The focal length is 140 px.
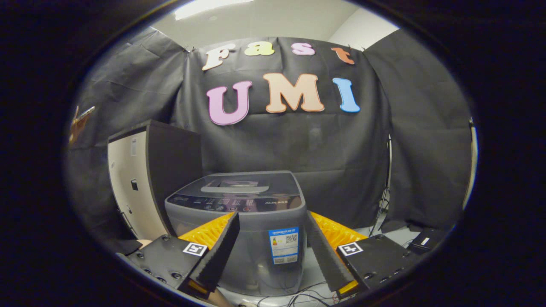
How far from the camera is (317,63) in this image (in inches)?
26.53

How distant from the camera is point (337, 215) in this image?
710 mm

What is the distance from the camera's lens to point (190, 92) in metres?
0.704

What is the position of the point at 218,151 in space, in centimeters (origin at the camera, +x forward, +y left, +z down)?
(72.1, 31.5, -4.7)

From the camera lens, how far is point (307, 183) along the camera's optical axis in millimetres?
698

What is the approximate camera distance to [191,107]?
28.27 inches

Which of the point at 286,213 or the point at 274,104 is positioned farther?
the point at 274,104

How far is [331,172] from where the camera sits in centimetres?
69.5

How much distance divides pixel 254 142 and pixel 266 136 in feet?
0.245

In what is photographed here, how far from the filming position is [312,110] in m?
0.678

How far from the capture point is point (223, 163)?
721mm

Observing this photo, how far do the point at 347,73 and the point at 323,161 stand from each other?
0.715m

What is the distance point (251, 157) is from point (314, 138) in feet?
1.114

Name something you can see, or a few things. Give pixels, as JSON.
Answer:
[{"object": "beige cabinet", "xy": [140, 187]}]

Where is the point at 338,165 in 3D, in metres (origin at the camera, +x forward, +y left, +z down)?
(0.694, -0.334, 0.038)

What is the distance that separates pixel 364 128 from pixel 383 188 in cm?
47.4

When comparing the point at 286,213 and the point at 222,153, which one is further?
the point at 222,153

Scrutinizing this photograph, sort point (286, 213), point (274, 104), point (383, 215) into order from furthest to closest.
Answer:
point (383, 215), point (274, 104), point (286, 213)
